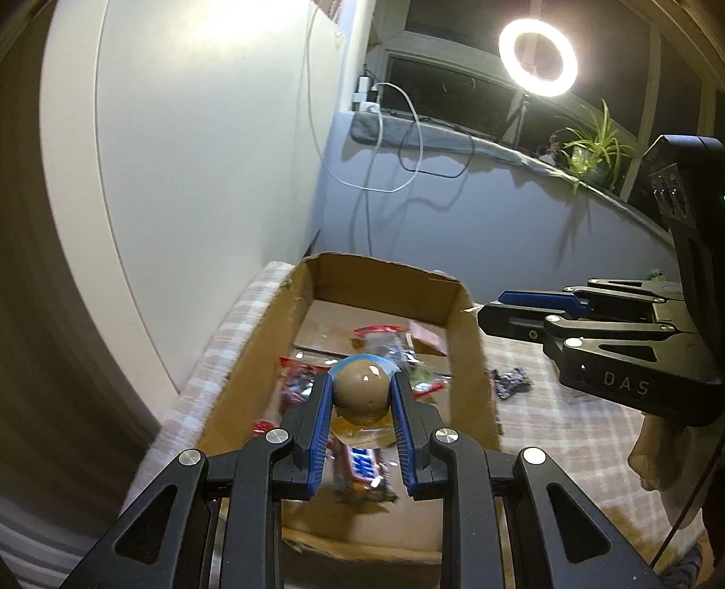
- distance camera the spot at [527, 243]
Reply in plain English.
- Close to 0.721m.
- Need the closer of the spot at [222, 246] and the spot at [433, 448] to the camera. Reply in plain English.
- The spot at [433, 448] is the nearer one.
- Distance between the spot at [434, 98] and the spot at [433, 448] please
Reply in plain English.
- approx 1.463m
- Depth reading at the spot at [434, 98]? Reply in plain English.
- The depth is 1.122m.
